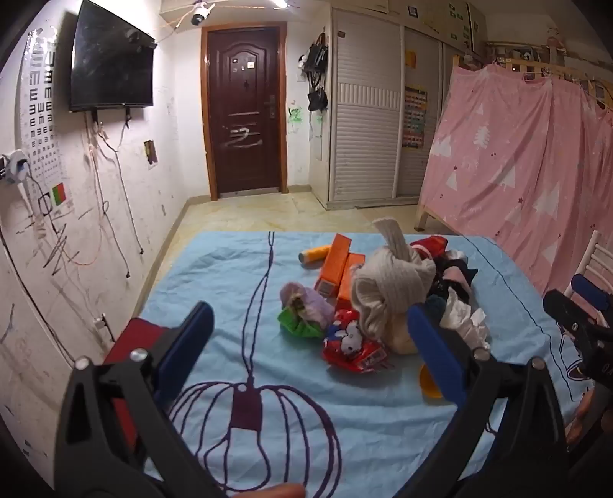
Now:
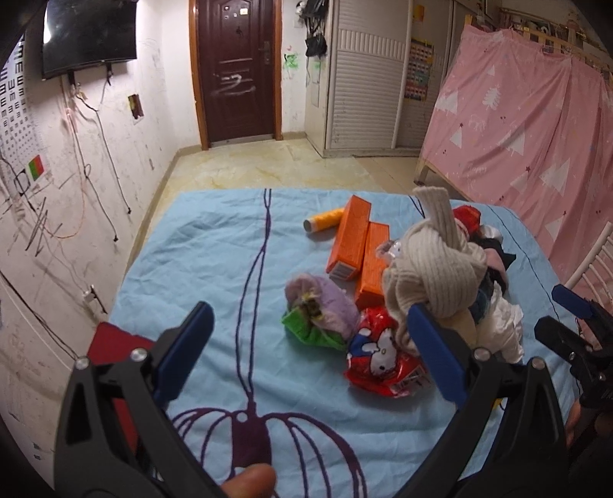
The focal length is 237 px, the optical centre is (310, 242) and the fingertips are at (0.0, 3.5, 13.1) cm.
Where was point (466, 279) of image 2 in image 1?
[409, 279]
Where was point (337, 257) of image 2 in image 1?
[321, 276]
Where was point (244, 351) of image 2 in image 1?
[248, 341]
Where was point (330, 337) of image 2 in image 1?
[312, 326]
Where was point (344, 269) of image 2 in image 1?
[326, 286]
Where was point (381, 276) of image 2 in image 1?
[350, 285]
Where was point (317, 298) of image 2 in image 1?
[301, 296]
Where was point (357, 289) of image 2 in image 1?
[336, 299]
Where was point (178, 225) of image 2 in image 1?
[199, 255]
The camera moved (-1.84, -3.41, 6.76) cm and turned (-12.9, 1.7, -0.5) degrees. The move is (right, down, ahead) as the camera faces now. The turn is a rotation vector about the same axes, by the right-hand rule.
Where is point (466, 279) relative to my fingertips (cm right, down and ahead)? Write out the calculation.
Match in image 1: (409, 279)
Lens distortion: too large to triangulate
Depth by eye ≈ 11.9 cm
Right of the camera ≈ 9.4 cm
Down from the camera ≈ 2.3 cm
Offset = (right, down, depth) - fingertips = (9.4, 2.3, 11.9) - (0.0, 3.5, 13.1) = (9.4, -1.2, -1.2) cm
Between the fingers? no
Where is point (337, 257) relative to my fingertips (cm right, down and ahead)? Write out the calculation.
Match in image 1: (321, 276)
Lens distortion: small
Without the rotation = (321, 276) rotated by (12.9, -1.7, 0.5) degrees = (314, 222)
Parallax in y = 222 - 257 = -35 px
Pixels from centre = 222 - 242 = -20 px
Depth = (focal length · move down - pixels from centre · move ahead) / parallax = (237 · (-3.41) - (-20) · 6.76) / (-35) = (-808.17 - (-135.2)) / (-35) = -672.97 / (-35) = 19.2 cm
Right of the camera = (x - centre x) · depth / focal length = (337 - 310) · 19.2 / 237 = 2.2 cm
Down from the camera = (y - centre y) · depth / focal length = (257 - 242) · 19.2 / 237 = 1.2 cm
Offset = (right, down, depth) - fingertips = (2.2, 1.2, 19.2) - (0.0, 3.5, 13.1) = (2.2, -2.3, 6.1) cm
Between the fingers? no
